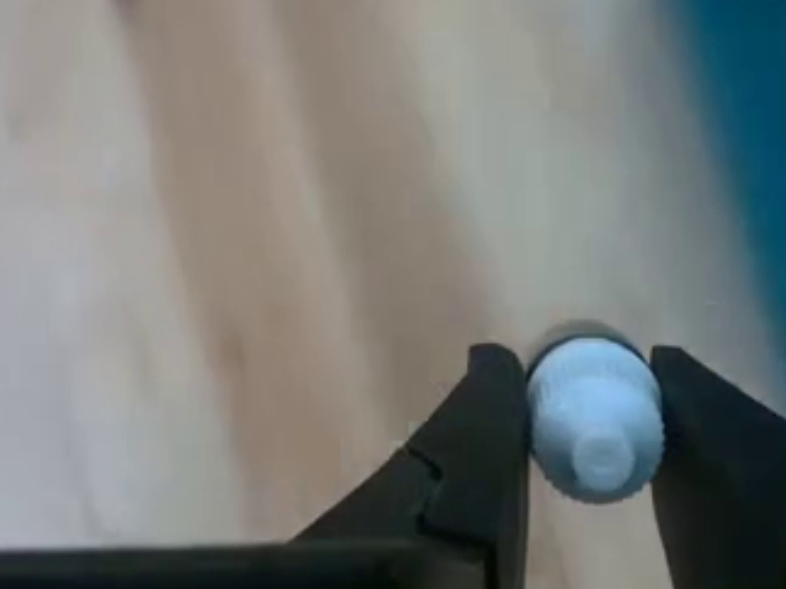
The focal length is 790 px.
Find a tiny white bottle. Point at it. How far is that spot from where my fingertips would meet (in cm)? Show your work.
Where the fingertips would meet: at (585, 377), depth ≈ 10.9 cm
Tiny white bottle: at (594, 405), depth ≈ 8.4 cm
Forward = object depth - fingertip depth = 8.4 - 10.9 = -2.5 cm
Right of the fingertips ≈ -0.1 cm
Down from the fingertips ≈ -0.1 cm
Total distance = √(forward² + right² + down²) = √((-2.5)² + (-0.1)² + (-0.1)²) = 2.5 cm
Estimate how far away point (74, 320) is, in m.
0.23
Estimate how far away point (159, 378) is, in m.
0.22
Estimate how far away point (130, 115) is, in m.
0.23
